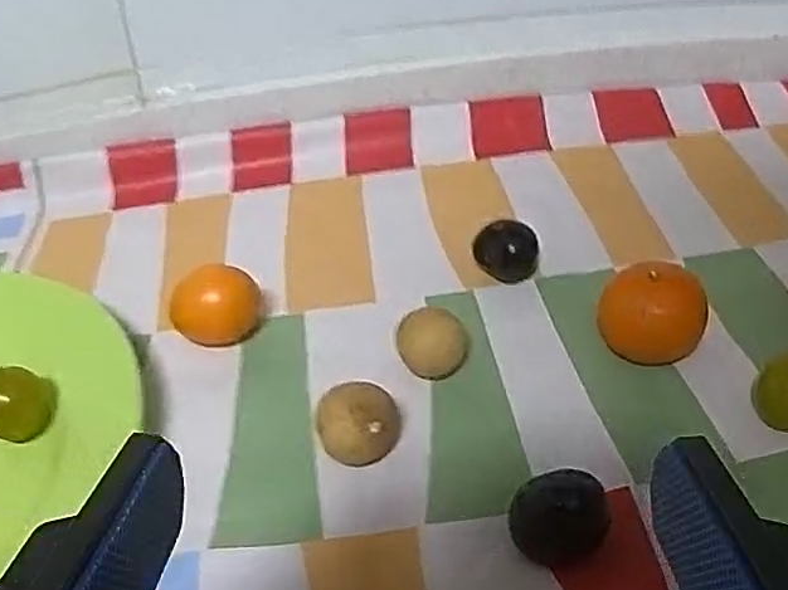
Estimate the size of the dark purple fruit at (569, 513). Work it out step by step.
Actual size ~ 3.0 cm
Edge pixels: (510, 534), (607, 501)
Size in pixels = sqrt((607 - 510)**2 + (534 - 501)**2) = 102 px
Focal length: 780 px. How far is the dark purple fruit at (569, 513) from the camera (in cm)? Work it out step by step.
Distance = focal length * actual size / size in pixels = 780 * 3.0 / 102 = 22.9 cm
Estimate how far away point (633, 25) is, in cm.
44.4
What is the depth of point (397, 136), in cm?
43.2
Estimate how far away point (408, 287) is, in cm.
33.6
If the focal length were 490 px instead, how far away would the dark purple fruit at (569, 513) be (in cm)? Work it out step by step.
Distance = focal length * actual size / size in pixels = 490 * 3.0 / 102 = 14.4 cm
